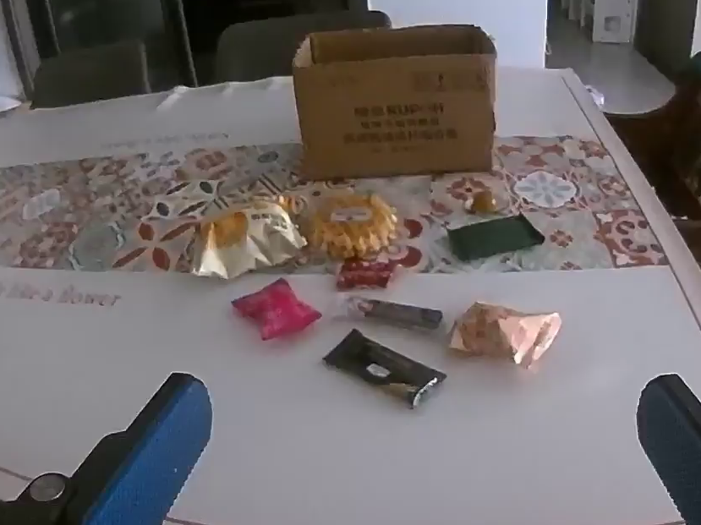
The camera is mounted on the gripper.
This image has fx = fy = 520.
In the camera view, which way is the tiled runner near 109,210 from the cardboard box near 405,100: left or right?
Left.

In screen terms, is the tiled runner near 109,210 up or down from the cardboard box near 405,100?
Down.

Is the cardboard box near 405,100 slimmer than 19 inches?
Yes.

